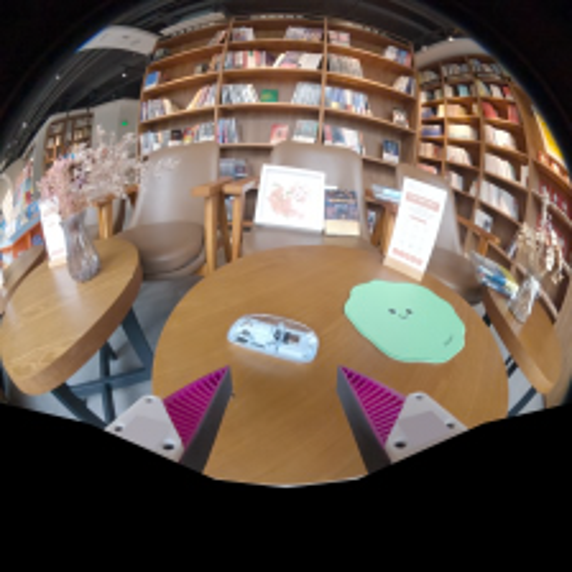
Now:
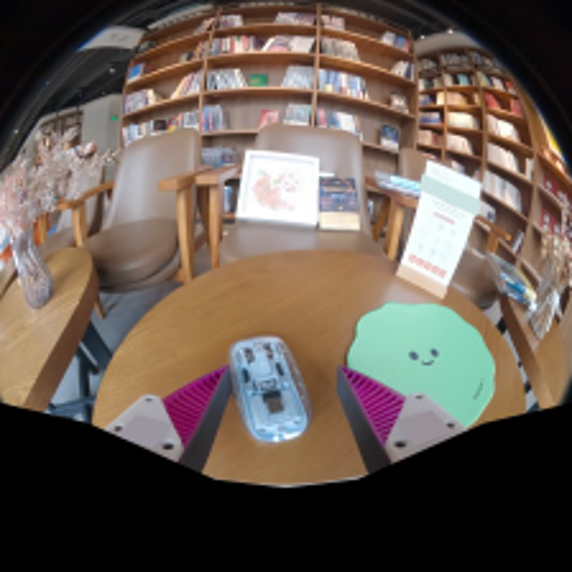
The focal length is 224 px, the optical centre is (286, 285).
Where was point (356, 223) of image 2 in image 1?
[356, 229]
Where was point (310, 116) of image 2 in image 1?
[317, 132]
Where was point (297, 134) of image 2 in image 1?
[306, 151]
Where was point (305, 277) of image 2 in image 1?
[314, 262]
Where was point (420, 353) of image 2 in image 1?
[397, 310]
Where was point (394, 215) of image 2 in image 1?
[388, 222]
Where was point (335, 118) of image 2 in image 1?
[340, 134]
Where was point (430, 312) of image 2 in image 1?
[408, 288]
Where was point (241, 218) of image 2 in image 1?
[258, 223]
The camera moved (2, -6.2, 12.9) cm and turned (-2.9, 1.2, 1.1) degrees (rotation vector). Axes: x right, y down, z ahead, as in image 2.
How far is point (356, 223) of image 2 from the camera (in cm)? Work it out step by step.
Same point in image 1: (356, 229)
Lens distortion: small
With the camera's turn undone = (356, 229) rotated by (2.9, -1.2, -1.1) degrees = (351, 216)
Shift in y = 216 - 223 = -7 px, too small to triangulate
Estimated depth: about 78.8 cm
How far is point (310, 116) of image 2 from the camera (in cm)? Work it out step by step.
Same point in image 1: (317, 132)
Lens distortion: too large to triangulate
Estimated depth: about 133.4 cm
